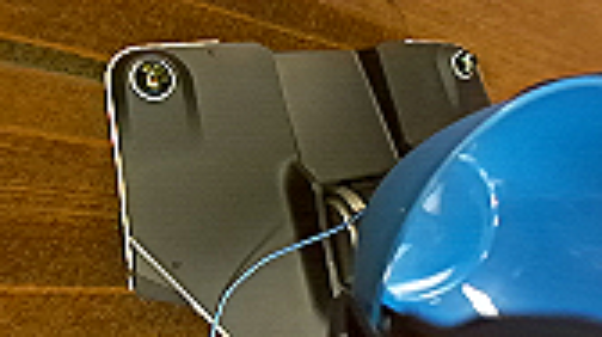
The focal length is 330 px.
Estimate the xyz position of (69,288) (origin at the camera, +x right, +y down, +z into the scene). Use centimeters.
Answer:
(-42.9, 22.3, 60.3)

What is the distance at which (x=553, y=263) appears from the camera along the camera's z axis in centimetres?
16.3

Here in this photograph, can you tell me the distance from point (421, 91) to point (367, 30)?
1.386ft

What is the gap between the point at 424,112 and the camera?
56.7 cm

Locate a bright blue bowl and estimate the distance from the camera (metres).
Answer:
(503, 216), 0.186 metres

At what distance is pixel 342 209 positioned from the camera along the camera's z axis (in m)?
0.39

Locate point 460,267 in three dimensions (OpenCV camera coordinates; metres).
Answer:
(0.087, 0.054, 0.176)

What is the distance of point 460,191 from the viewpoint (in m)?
0.17

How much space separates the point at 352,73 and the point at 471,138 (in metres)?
0.48

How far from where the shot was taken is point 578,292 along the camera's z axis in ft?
0.50

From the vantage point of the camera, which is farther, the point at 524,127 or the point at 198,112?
the point at 198,112

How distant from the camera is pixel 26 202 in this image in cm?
59.4

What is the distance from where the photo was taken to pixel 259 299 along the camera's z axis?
39.1 centimetres

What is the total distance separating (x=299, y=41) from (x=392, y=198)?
0.77m

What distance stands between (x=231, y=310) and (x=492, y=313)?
0.30 meters

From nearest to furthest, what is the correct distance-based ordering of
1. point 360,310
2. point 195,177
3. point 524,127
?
point 360,310, point 524,127, point 195,177

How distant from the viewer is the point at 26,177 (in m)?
0.60

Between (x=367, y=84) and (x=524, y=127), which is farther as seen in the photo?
(x=367, y=84)
